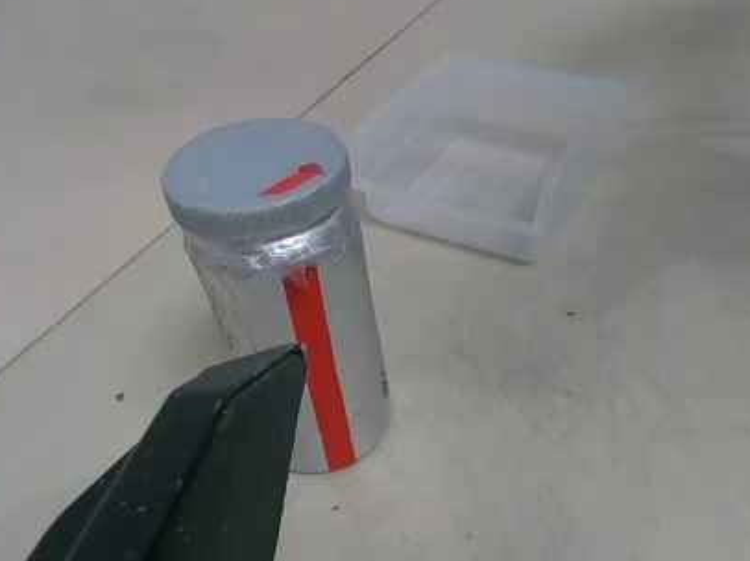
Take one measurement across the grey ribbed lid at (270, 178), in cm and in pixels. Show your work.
Physical size ≈ 4.7 cm
Edge pixels: (163, 185), (347, 174)
Apparent size = √((347 - 163)² + (185 - 174)²) = 184 px
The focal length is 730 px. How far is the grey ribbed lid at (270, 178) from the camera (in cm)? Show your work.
Depth = focal length × physical size / apparent size = 730 × 4.7 / 184 = 18.6 cm
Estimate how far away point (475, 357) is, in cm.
28.2
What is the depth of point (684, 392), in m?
0.264
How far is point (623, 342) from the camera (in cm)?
28.4
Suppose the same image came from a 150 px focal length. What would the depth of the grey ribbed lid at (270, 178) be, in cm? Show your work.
Depth = focal length × physical size / apparent size = 150 × 4.7 / 184 = 3.8 cm
